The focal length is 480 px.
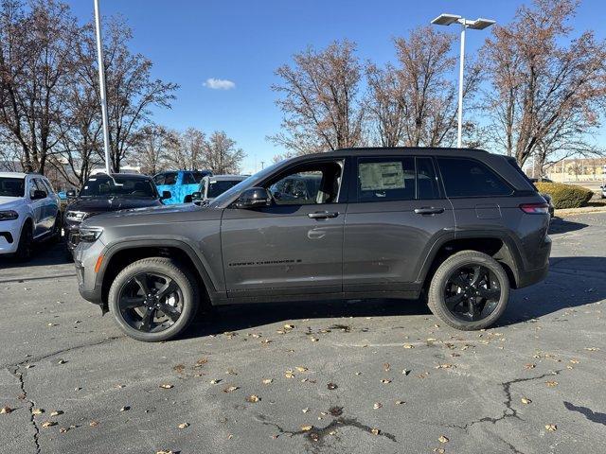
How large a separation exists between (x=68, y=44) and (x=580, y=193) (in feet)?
71.5

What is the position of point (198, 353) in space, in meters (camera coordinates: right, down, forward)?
(-0.96, 1.16, 4.41)

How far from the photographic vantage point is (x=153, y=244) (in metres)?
4.54

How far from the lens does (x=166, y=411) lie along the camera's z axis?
11.0 feet

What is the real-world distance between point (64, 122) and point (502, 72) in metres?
18.1

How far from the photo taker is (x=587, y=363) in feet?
13.6

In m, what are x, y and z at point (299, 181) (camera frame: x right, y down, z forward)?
(-0.04, -0.50, 5.22)

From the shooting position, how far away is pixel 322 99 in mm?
22344

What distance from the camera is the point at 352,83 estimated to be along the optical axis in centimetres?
2272

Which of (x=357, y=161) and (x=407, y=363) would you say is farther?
(x=357, y=161)

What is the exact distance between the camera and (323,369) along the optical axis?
4043 mm

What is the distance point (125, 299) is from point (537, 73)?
69.7 feet

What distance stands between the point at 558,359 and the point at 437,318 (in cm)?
131

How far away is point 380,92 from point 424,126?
267 centimetres

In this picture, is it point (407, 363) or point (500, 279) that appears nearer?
point (407, 363)

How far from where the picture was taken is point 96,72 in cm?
1938

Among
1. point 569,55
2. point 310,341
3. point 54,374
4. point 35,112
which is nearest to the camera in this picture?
point 54,374

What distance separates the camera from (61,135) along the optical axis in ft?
58.9

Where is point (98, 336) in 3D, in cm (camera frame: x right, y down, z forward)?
(-211, 113, 494)

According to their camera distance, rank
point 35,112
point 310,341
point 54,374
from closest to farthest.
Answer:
1. point 54,374
2. point 310,341
3. point 35,112

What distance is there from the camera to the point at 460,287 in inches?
199

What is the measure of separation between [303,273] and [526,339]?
7.62 ft

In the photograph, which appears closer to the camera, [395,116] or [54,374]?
[54,374]
